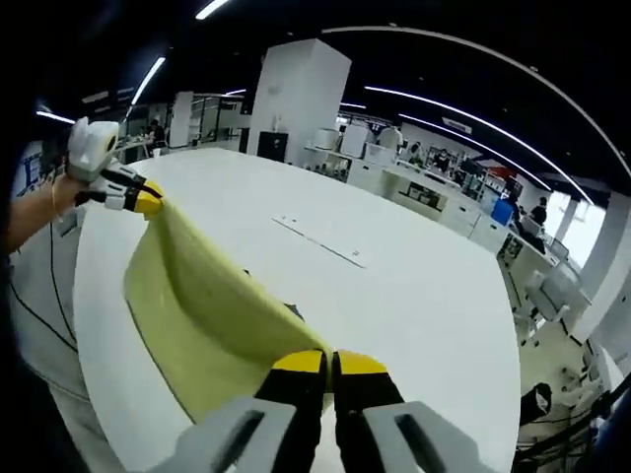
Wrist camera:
(1) So how much further back is the point at (273,181) than the large white table at (394,296), then? A rough figure will do.
Solution: 458mm.
(2) Please tell me the depth of the point at (327,95) as seen from the camera. A rough figure will do.
Solution: 2641mm.
(3) Give me the difference in range between the point at (449,106) and the point at (421,267), the first being farther. A rough figure will do.
Solution: 2708mm.
(4) Find the distance between the point at (421,267) and the large white table at (394,296). A rough figure will do.
Solution: 167mm.
(5) What's the distance from my viewpoint to the point at (412,377)? A rough figure will do.
Solution: 245mm.
